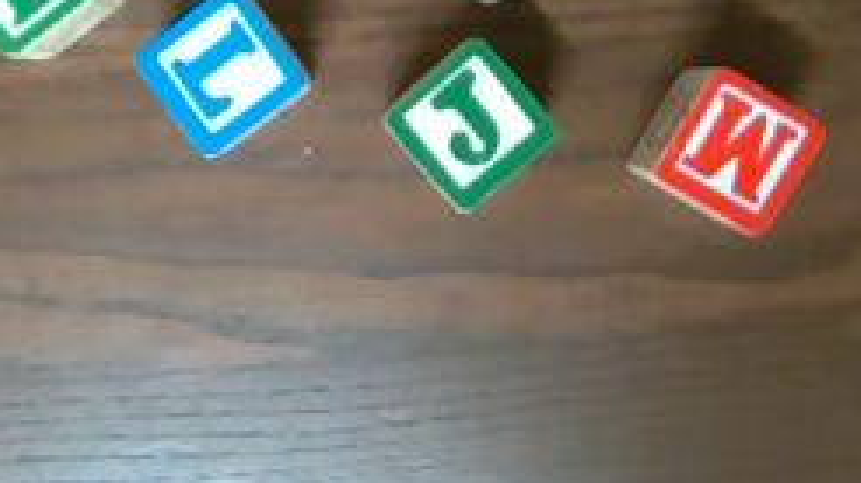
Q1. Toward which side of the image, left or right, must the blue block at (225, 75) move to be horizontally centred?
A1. Right.

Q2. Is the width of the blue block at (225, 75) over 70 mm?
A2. No.

